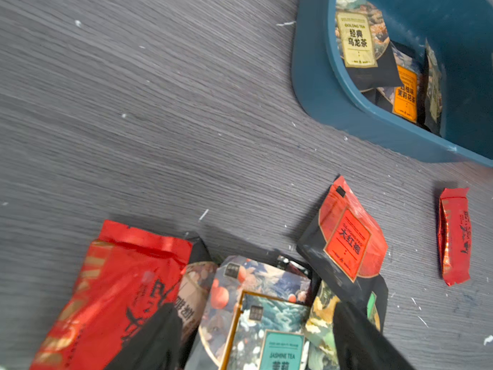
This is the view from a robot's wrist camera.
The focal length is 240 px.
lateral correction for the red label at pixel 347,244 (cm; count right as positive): +8.2
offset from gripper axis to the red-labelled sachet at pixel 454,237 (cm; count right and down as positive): [+23.7, +9.1]
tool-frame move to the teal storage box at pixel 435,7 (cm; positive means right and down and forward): [+19.6, -12.8, +24.1]
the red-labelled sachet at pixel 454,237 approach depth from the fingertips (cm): 15.9
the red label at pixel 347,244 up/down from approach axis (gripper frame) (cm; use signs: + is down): +4.8
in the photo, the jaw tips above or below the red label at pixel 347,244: below
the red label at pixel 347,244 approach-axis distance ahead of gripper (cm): 9.7
